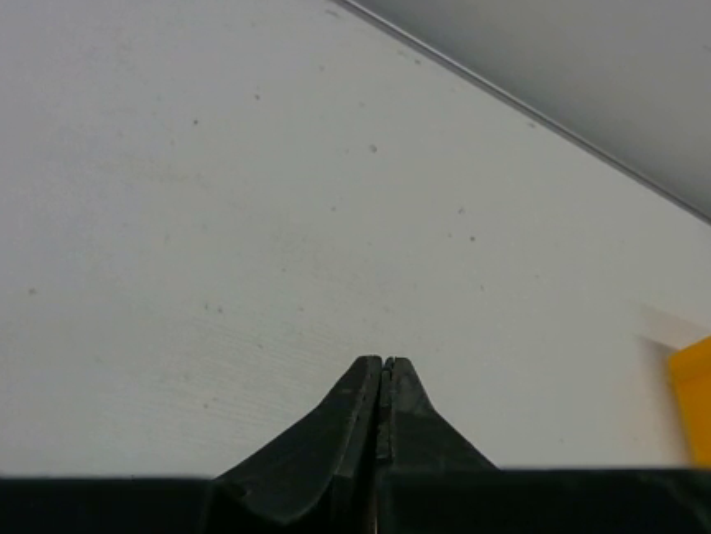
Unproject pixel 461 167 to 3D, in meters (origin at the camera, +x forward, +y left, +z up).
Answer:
(0.548, -0.091, 0.084)

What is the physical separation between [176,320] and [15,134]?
13.0cm

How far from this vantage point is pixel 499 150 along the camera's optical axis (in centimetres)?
59.1

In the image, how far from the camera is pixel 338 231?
0.437 meters

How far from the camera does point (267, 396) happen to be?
350 mm

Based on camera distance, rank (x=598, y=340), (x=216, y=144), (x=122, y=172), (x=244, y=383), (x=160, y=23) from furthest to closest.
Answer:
1. (x=598, y=340)
2. (x=160, y=23)
3. (x=216, y=144)
4. (x=122, y=172)
5. (x=244, y=383)

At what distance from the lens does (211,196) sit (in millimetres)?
398

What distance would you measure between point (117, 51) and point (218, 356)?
209mm

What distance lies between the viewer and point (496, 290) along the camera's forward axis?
492 mm

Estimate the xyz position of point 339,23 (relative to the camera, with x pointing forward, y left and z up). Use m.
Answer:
(0.560, 0.013, 0.207)

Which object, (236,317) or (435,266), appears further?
(435,266)

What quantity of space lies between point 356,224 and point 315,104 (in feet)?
0.345

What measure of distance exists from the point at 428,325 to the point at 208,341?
15.6cm

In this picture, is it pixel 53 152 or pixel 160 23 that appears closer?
pixel 53 152

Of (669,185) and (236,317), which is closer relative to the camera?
(236,317)

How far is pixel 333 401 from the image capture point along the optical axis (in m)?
0.112

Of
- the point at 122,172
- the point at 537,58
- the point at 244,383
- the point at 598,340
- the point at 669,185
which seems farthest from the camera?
the point at 669,185

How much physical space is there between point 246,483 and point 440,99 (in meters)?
0.544

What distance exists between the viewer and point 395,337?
41.7 centimetres

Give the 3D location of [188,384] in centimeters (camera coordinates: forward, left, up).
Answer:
(33.1, 8.4, -6.0)

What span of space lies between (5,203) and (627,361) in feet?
1.538

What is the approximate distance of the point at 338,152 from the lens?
47.7 centimetres

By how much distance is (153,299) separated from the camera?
0.346 m
